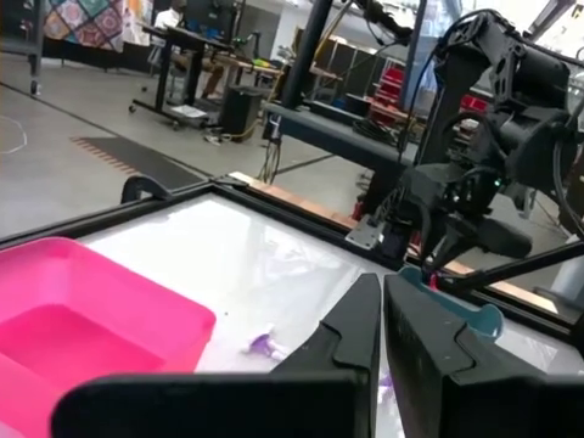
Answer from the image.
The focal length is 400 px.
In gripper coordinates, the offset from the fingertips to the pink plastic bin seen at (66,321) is 27.2 cm to the left, 15.5 cm down and 21.2 cm forward.
